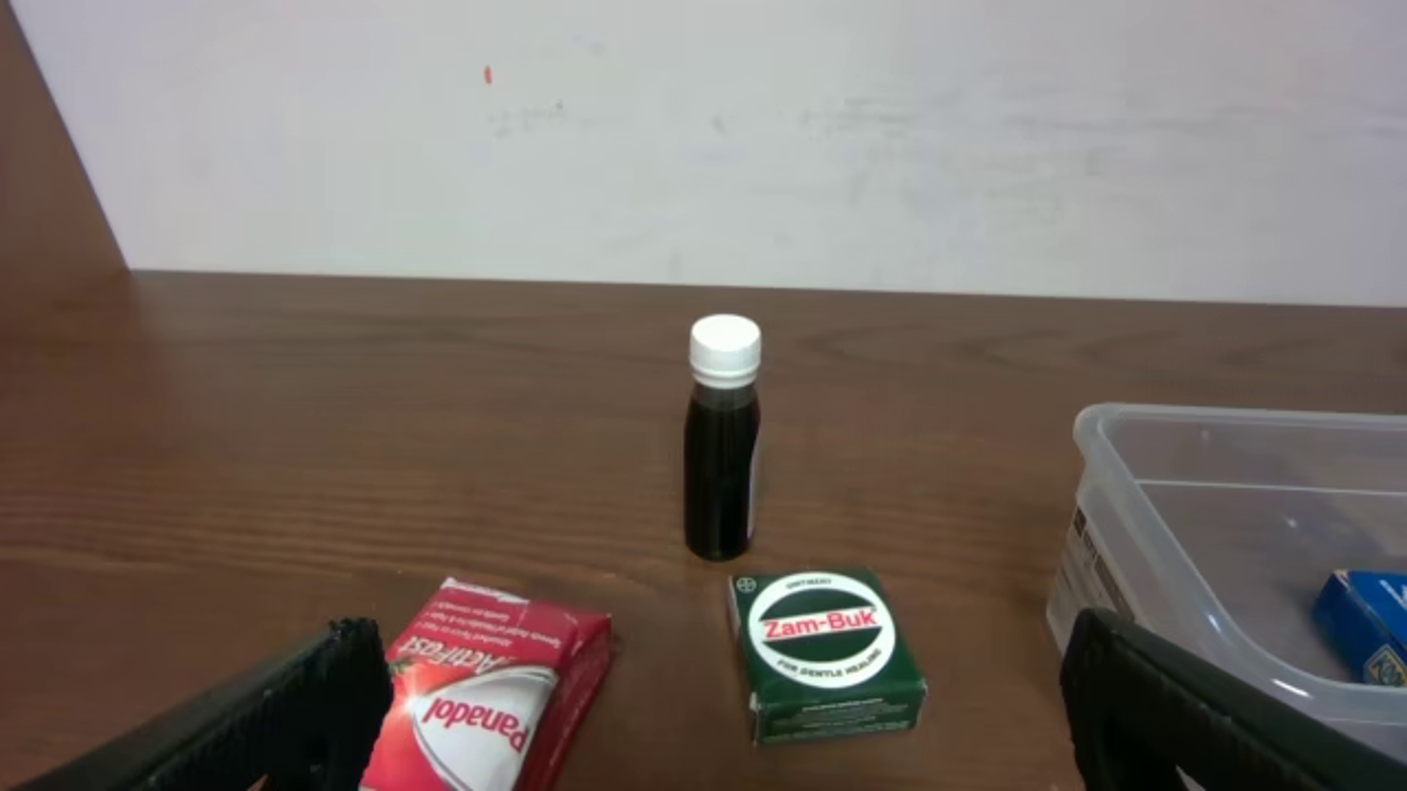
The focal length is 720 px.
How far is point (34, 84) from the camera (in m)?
0.564
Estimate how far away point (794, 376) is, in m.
0.494
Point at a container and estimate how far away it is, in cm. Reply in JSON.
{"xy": [1238, 502], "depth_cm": 28.5}
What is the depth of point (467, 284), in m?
0.627
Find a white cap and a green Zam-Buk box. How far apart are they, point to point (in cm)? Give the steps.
White cap: at (726, 337), depth: about 29.1 cm
Green Zam-Buk box: at (838, 684), depth: about 25.7 cm
Gap across the image: about 13.4 cm
Depth gap = 29.1 - 25.7 = 3.4 cm
Straight-line distance = sqrt(gap across the image^2 + depth gap^2) = sqrt(13.4^2 + 3.4^2) = 13.8 cm
